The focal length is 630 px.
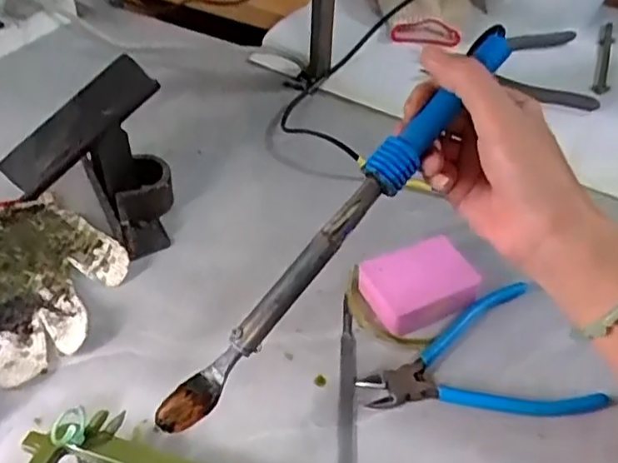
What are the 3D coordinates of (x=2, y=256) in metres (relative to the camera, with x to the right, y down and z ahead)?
(-0.249, 0.021, 0.514)

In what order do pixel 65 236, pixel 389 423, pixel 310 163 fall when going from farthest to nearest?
pixel 310 163 → pixel 65 236 → pixel 389 423

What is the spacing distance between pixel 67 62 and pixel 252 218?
15.77 inches

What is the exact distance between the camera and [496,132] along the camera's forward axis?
34.3 centimetres

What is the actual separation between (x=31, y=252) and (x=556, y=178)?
40.4 cm

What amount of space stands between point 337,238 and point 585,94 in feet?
1.351

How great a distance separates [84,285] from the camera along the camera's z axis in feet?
1.624

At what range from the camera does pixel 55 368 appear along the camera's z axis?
0.440 metres

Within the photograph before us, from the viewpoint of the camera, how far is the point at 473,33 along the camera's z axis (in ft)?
2.444

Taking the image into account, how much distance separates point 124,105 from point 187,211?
10.5cm

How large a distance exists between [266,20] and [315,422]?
61.2 centimetres

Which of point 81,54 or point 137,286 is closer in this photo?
point 137,286

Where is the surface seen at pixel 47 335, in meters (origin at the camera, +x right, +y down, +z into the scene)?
(-0.188, 0.075, 0.456)

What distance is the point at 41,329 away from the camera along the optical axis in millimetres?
460

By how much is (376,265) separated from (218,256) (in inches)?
5.45

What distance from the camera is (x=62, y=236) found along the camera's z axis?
0.527 metres

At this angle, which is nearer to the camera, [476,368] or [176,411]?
[176,411]

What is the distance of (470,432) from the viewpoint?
0.394 m

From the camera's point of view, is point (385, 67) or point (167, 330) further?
point (385, 67)

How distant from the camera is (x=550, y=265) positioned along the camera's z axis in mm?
351

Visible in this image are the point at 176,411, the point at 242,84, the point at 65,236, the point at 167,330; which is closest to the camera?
the point at 176,411

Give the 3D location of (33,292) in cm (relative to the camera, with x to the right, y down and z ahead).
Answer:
(-20.9, 4.7, 48.2)

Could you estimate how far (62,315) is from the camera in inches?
18.32
